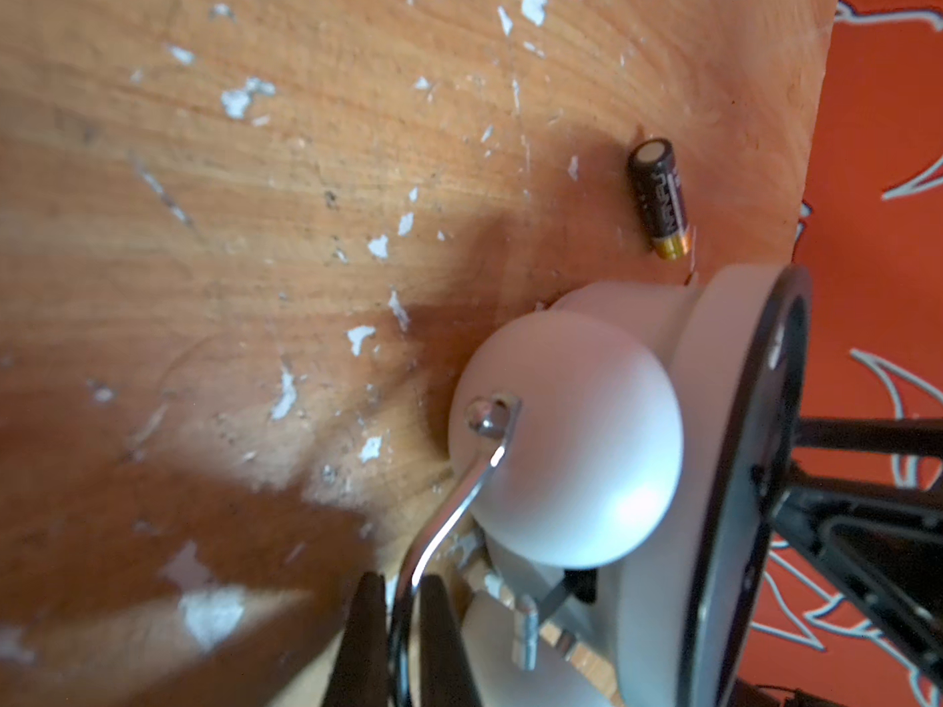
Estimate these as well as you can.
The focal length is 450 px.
Prompt: Should the end effector go left or right so it's aligned with the battery at pixel [653, 167]?
Response: Right, judging by the image.

Prompt: How far past the fingertips, in the pointing direction, is the battery at pixel [653, 167]?
Response: 10.3 centimetres forward.

